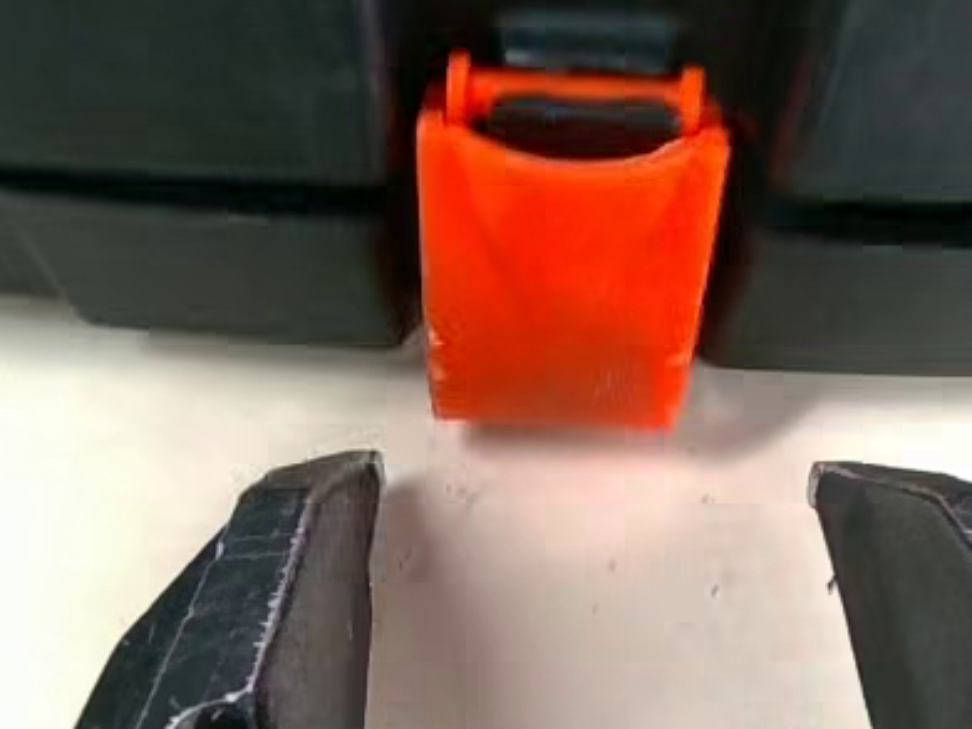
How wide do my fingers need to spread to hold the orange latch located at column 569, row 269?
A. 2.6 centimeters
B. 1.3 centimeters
A

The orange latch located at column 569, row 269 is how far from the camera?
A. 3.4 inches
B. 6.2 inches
A

